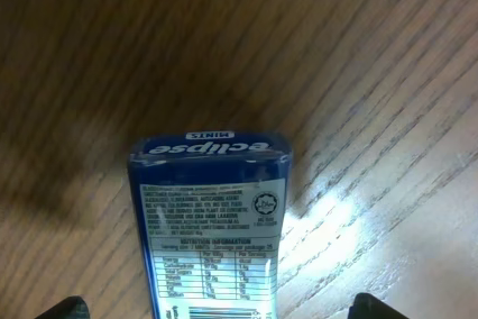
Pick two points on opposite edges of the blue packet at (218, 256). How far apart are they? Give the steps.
True size ≈ 3.4 cm
Endpoints: (144, 256), (277, 256)
Size in the image = 277 − 144 = 133 px
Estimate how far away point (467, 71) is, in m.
0.098
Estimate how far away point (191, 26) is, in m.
0.092
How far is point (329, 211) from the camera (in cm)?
11.6
